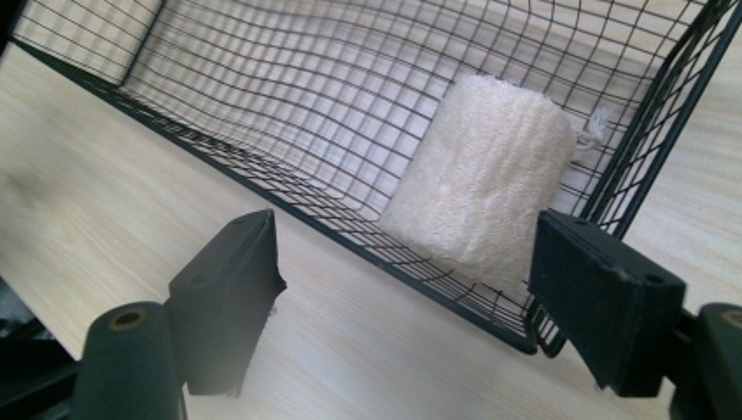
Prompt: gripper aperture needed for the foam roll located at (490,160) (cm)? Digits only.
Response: 5.8

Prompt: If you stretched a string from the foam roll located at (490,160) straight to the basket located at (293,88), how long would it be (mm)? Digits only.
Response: 167

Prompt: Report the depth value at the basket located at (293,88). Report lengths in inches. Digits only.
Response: 10.4

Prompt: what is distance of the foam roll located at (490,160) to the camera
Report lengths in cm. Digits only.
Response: 14.8

